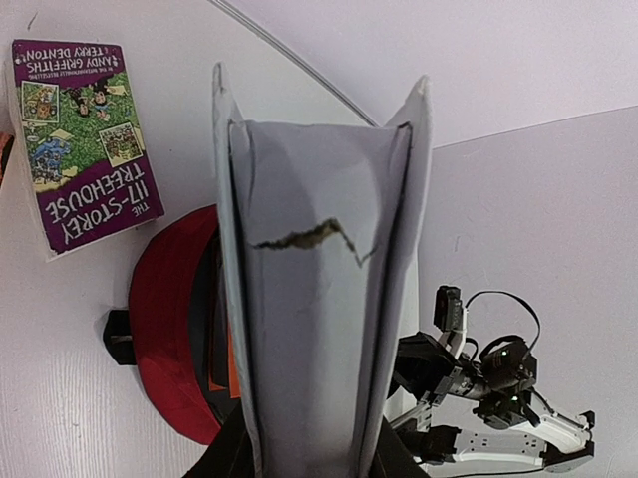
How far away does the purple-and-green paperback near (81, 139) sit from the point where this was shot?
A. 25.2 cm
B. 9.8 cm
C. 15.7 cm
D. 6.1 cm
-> A
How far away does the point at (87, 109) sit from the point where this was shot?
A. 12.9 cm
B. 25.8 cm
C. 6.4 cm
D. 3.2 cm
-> B
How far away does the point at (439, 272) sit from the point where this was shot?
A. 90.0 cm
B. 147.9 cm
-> A
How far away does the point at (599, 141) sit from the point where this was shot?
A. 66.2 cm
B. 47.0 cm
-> A
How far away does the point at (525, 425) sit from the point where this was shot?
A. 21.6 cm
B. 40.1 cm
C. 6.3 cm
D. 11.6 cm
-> B
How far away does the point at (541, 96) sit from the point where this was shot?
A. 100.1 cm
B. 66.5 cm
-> B
